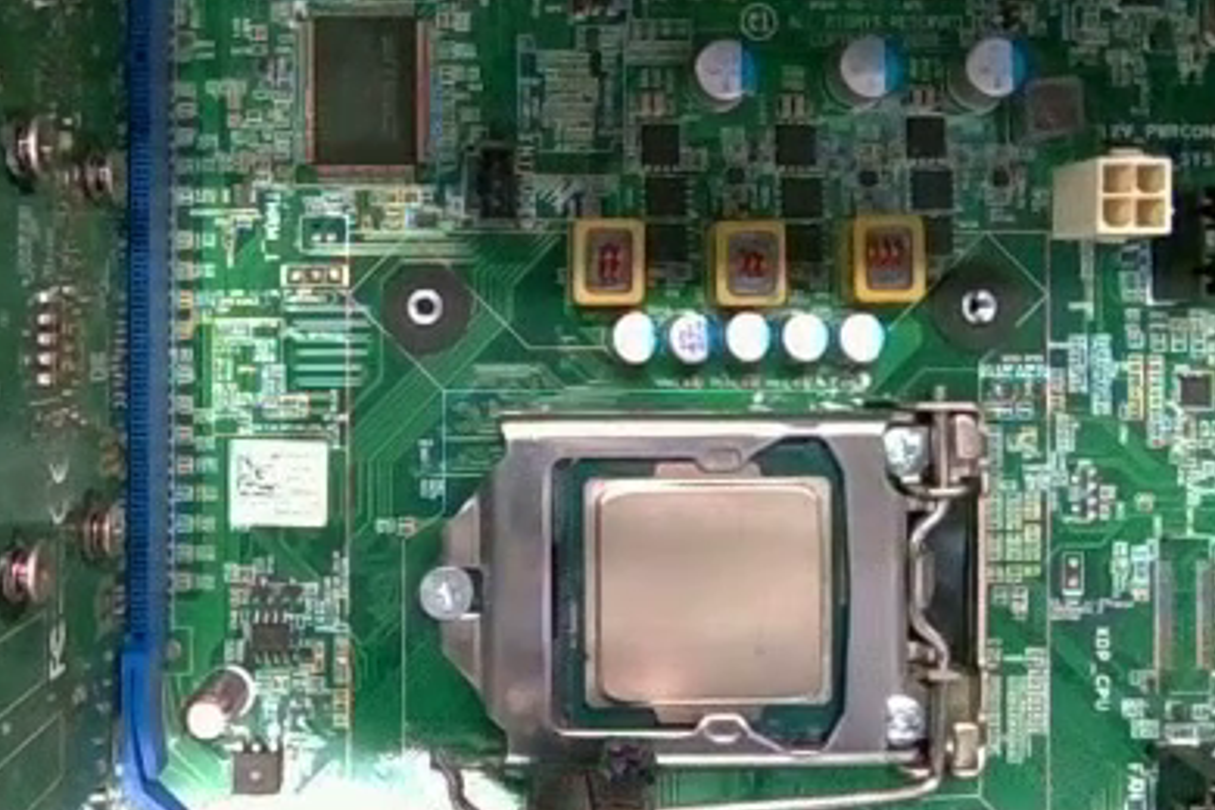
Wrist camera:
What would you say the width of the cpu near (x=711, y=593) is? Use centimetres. 3.1
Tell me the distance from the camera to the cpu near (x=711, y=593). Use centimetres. 16.1
